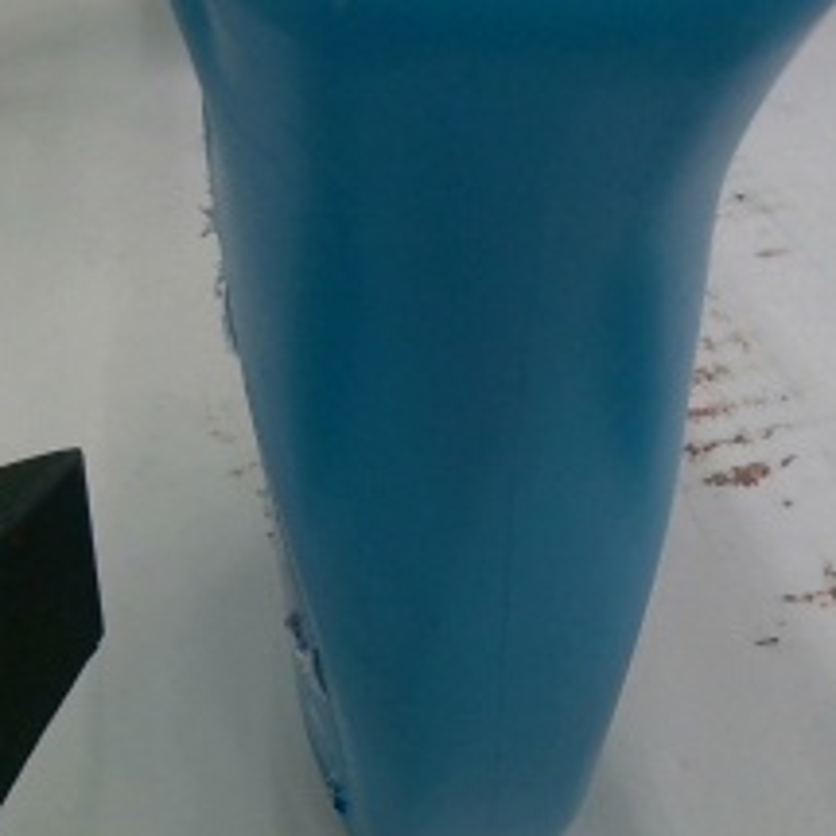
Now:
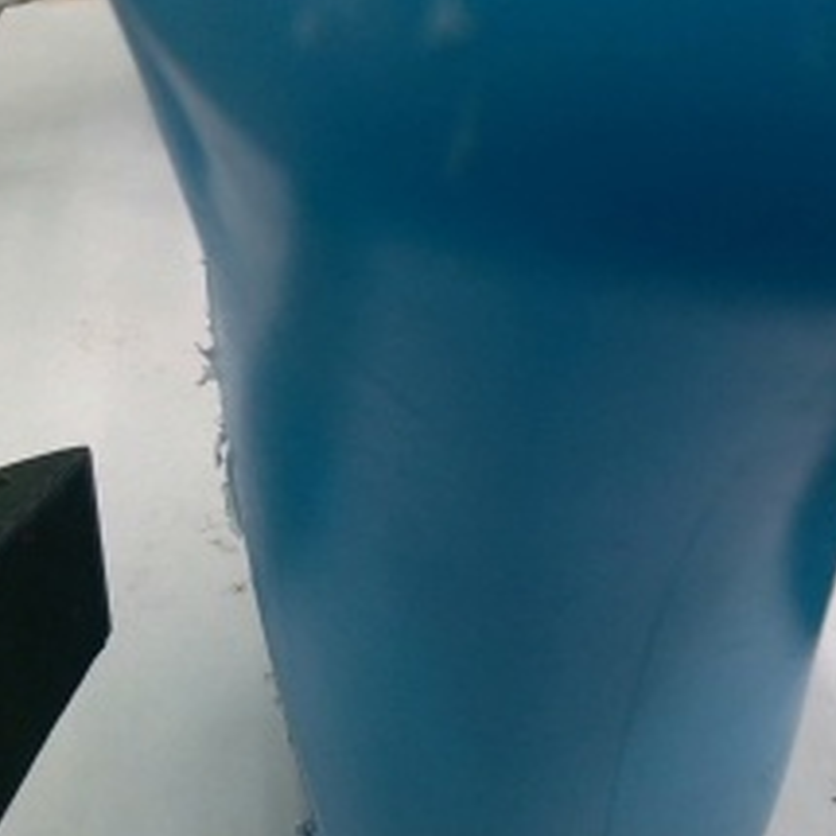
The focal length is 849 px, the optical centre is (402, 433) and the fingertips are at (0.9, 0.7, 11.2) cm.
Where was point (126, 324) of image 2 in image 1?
[127, 240]
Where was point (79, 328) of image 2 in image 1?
[82, 246]
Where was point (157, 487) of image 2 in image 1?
[161, 387]
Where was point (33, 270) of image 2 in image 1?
[36, 191]
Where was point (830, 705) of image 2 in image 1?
[758, 567]
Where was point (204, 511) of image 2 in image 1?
[204, 407]
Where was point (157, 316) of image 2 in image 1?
[157, 232]
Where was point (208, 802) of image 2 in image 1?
[213, 649]
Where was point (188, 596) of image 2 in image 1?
[191, 481]
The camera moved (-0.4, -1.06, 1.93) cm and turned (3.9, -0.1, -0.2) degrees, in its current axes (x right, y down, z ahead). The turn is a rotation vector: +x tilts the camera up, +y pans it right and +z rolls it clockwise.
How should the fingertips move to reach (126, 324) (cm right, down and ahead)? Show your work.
Same point in image 1: (127, 240)
Lens distortion: small
Corrected for the turn = (127, 240) rotated by (-3.9, 0.1, 0.2) degrees = (133, 299)
Parallax in y = 299 − 324 = -25 px
Pixels from centre = 299 − 433 = -134 px
Depth = (focal length × move down − pixels from centre × move ahead) ÷ parallax = (849 × (-1.06) − (-134) × 1.93) ÷ (-25) = (-899.94 − (-258.62)) ÷ (-25) = -641.32 ÷ (-25) = 25.7 cm
Right of the camera = (x − centre x) × depth ÷ focal length = (126 − 402) × 25.7 ÷ 849 = -8.4 cm
Down from the camera = (y − centre y) × depth ÷ focal length = (324 − 433) × 25.7 ÷ 849 = -3.3 cm
Offset = (right, down, depth) − fingertips = (-8.4, -3.3, 25.7) − (0.9, 0.7, 11.2) = (-9.3, -4.0, 14.5) cm
Between the fingers? no
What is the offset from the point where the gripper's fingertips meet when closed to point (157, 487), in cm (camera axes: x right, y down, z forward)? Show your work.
Same point in image 1: (161, 387)
Lens distortion: small
Corrected for the turn = (161, 387) rotated by (-3.9, 0.1, 0.2) degrees = (163, 444)
Parallax in y = 444 − 487 = -43 px
Pixels from centre = 444 − 433 = 11 px
Depth = (focal length × move down − pixels from centre × move ahead) ÷ parallax = (849 × (-1.06) − 11 × 1.93) ÷ (-43) = (-899.94 − 21.23) ÷ (-43) = -921.17 ÷ (-43) = 21.4 cm
Right of the camera = (x − centre x) × depth ÷ focal length = (157 − 402) × 21.4 ÷ 849 = -6.2 cm
Down from the camera = (y − centre y) × depth ÷ focal length = (487 − 433) × 21.4 ÷ 849 = 1.4 cm
Offset = (right, down, depth) − fingertips = (-6.2, 1.4, 21.4) − (0.9, 0.7, 11.2) = (-7.1, 0.7, 10.2) cm
Between the fingers? no
